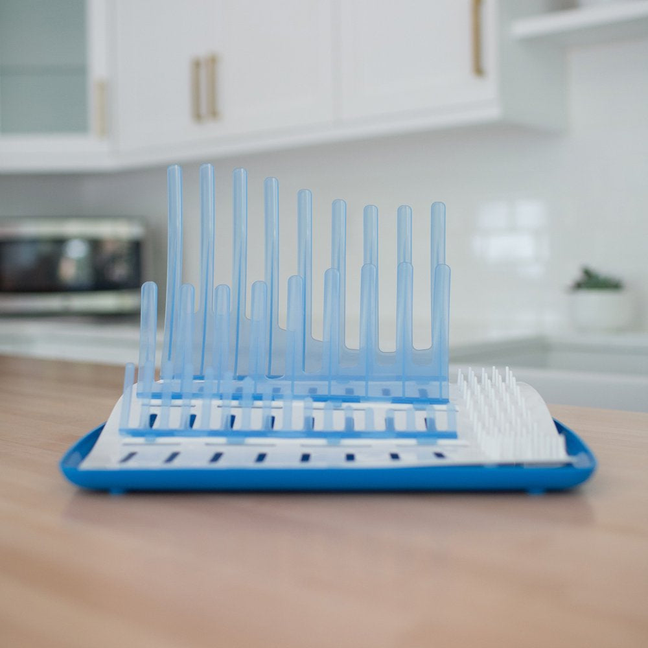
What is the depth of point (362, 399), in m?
0.523
